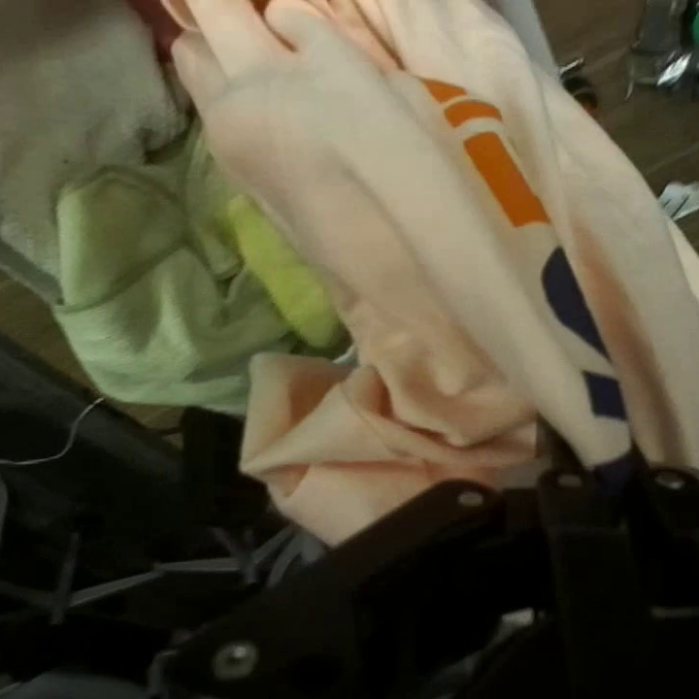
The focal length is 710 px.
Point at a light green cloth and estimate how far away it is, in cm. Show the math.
Position in the image: (169, 316)
Edges: (106, 169), (212, 409)
Size in pixels = √((212 − 106)² + (409 − 169)²) = 262 px
Actual size ≈ 15.0 cm
Distance = focal length × actual size / size in pixels = 710 × 15.0 / 262 = 40.6 cm
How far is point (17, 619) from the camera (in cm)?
244.8
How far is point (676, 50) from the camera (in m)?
0.76
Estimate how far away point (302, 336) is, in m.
0.47
